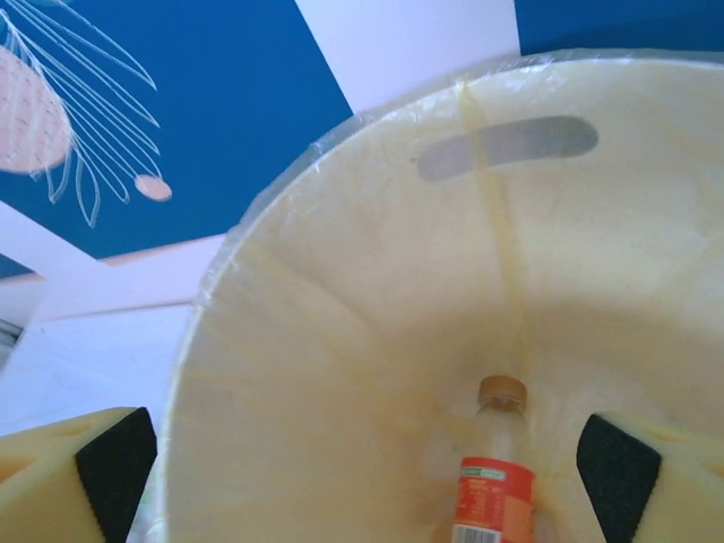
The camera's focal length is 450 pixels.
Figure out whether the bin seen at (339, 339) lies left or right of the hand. It's left for the bin seen at (339, 339).
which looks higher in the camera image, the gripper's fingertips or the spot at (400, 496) In the camera image, the gripper's fingertips appear higher than the spot at (400, 496).
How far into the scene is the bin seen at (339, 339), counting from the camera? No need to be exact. Its depth is about 0.28 m.
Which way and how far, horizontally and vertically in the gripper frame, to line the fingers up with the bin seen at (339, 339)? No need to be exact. Go 0.02 m to the left and 0.09 m down.
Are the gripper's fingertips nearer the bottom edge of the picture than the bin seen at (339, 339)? Yes.
